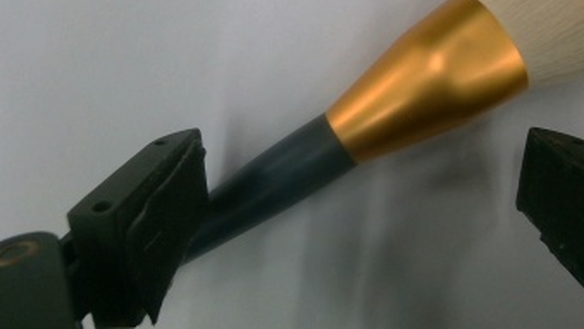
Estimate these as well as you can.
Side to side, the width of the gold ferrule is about 1.0 inches.
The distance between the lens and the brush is 3.0 inches.
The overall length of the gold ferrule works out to 1.8 inches.
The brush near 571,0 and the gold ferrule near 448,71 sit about 1.1 inches from each other.
